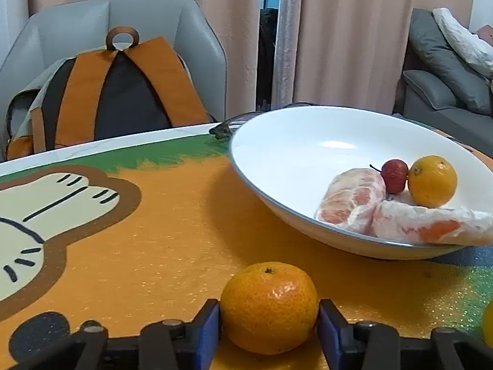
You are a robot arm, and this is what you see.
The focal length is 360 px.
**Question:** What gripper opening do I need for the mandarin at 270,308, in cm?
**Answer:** 4.0 centimetres

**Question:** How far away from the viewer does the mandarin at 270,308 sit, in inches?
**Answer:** 5.3 inches

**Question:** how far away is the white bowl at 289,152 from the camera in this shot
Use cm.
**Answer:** 28.3 centimetres

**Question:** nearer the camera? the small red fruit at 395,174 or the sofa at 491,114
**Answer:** The small red fruit

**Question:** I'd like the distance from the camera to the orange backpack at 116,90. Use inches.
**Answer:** 20.8 inches

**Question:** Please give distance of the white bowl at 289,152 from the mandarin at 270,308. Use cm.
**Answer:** 17.4 centimetres

